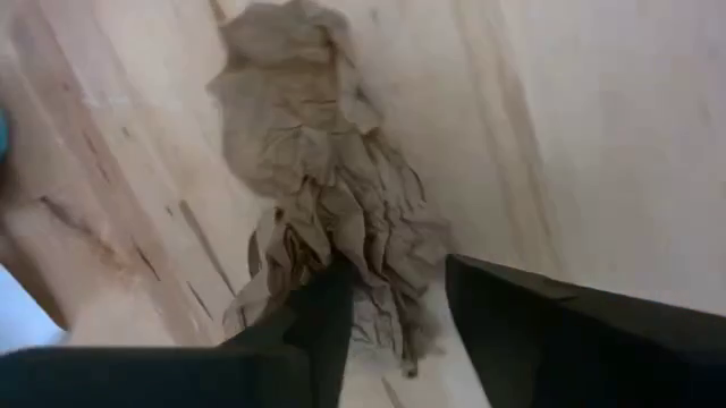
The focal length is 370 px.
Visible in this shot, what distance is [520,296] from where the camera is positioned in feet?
0.23

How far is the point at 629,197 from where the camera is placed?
101 millimetres

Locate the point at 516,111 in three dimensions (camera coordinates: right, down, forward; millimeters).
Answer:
(41, -26, 98)

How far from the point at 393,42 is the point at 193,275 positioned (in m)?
0.10

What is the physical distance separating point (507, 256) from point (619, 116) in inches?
1.88

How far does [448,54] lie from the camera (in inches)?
3.81

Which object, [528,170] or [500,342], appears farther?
[528,170]

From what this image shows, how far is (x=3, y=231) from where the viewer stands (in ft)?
0.42

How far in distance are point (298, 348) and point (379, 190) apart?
0.05m

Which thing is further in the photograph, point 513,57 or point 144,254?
point 144,254

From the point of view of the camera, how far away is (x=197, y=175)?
0.11 m

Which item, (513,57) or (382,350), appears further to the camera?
(382,350)

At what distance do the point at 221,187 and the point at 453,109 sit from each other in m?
0.07

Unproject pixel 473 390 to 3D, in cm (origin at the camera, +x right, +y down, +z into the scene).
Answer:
(3.6, 6.1, 12.1)

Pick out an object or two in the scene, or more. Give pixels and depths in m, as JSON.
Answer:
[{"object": "small crumpled brown paper towel", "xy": [318, 147], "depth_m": 0.100}]

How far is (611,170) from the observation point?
0.326 feet

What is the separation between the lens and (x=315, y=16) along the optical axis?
0.10m

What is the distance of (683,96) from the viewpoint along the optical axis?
9.3 centimetres
